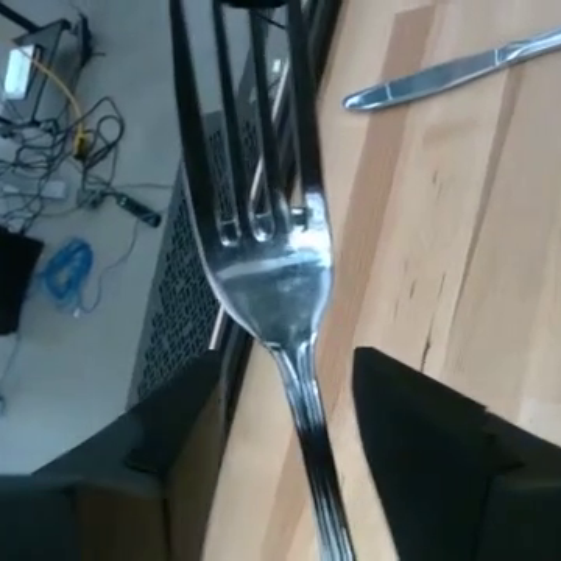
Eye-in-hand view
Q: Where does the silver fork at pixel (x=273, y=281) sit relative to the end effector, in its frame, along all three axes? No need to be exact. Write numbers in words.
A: left zero centimetres, up two centimetres, forward zero centimetres
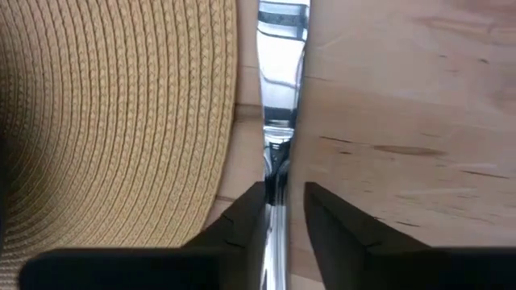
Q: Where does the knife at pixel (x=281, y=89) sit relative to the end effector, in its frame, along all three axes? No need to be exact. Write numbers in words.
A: left zero centimetres, up four centimetres, forward one centimetre
